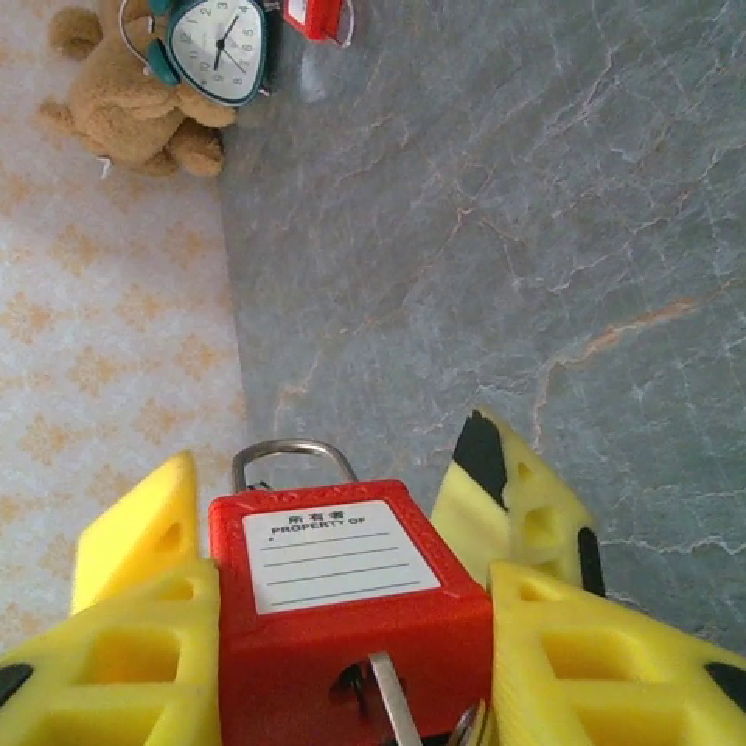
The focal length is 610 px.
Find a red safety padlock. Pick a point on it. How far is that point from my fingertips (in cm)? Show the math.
Where the fingertips would meet: at (366, 596), depth ≈ 9.3 cm
Red safety padlock: at (338, 575), depth ≈ 8.6 cm
Ahead = object depth - fingertip depth = 8.6 - 9.3 = -0.7 cm
Right of the fingertips ≈ -0.4 cm
Down from the fingertips ≈ -0.6 cm
Total distance = √(ahead² + right² + down²) = √((-0.7)² + (-0.4)² + (-0.6)²) = 1.0 cm
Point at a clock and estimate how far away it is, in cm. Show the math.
Location: (213, 45)
Opposite edges: (148, 53), (266, 53)
Span in pixels = 266 - 148 = 118 px
Actual span ≈ 9.1 cm
Depth = focal length × actual span / span in pixels = 610 × 9.1 / 118 = 47.0 cm
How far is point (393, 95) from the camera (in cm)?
34.9
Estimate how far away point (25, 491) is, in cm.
68.5
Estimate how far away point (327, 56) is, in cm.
41.3
